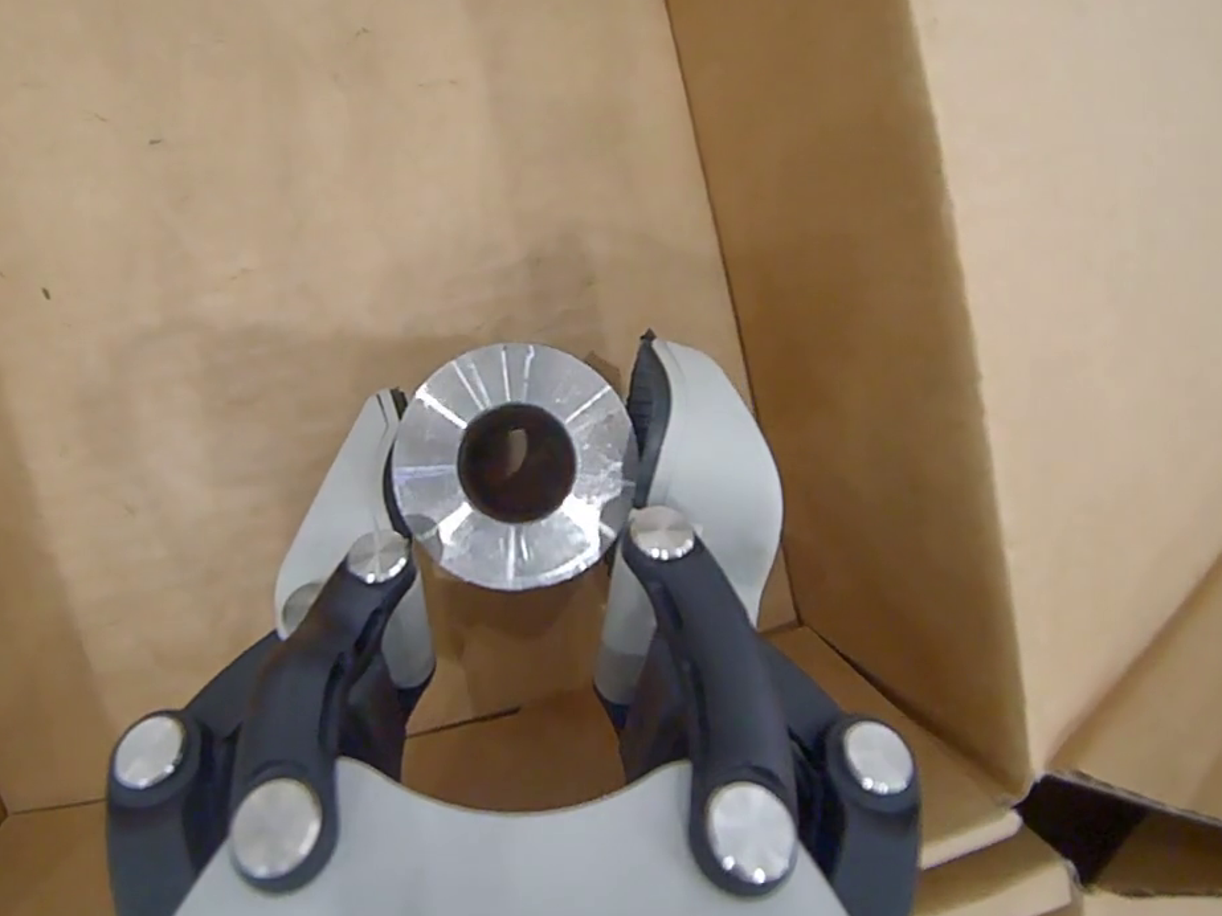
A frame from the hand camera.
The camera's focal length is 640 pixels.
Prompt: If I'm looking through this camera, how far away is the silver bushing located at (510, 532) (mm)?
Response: 100 millimeters

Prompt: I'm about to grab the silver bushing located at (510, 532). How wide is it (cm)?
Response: 3.8 centimeters

